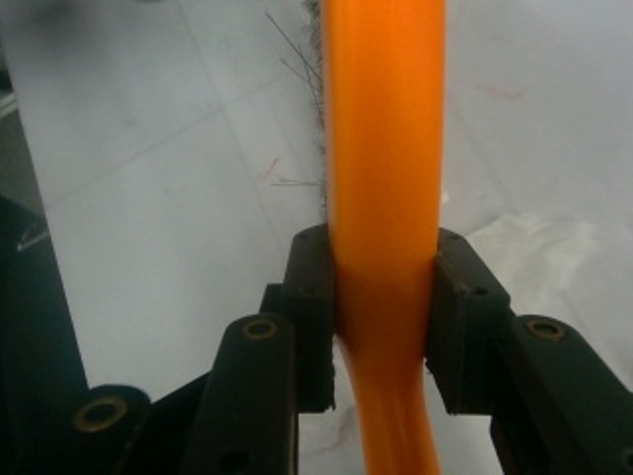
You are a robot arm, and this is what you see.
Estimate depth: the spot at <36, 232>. 33 cm
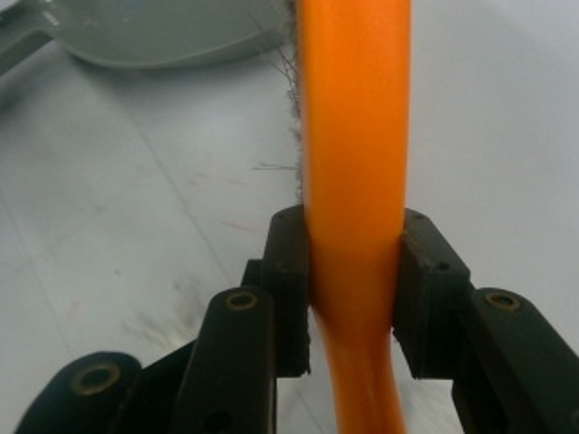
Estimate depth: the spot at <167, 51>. 24 cm
